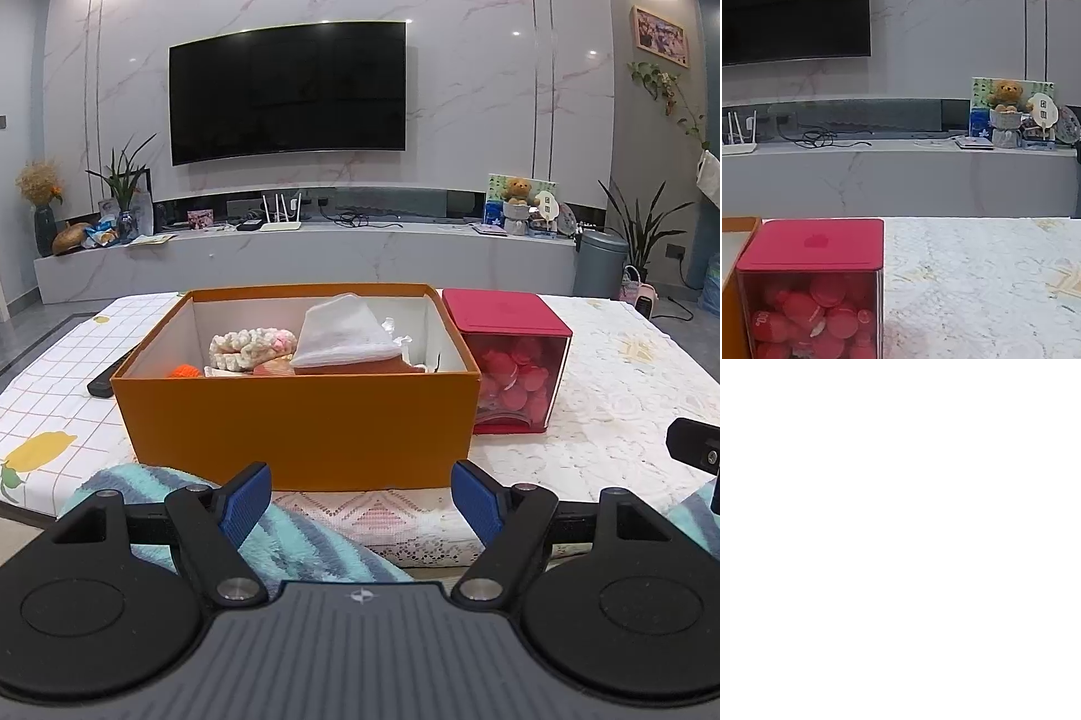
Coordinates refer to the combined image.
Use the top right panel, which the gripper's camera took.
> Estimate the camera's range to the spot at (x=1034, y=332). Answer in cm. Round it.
47 centimeters
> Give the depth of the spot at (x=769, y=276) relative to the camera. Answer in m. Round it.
0.36 meters
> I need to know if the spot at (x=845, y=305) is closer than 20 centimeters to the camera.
no
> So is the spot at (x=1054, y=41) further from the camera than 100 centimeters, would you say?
yes
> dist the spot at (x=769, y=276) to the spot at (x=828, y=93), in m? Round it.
1.78 meters
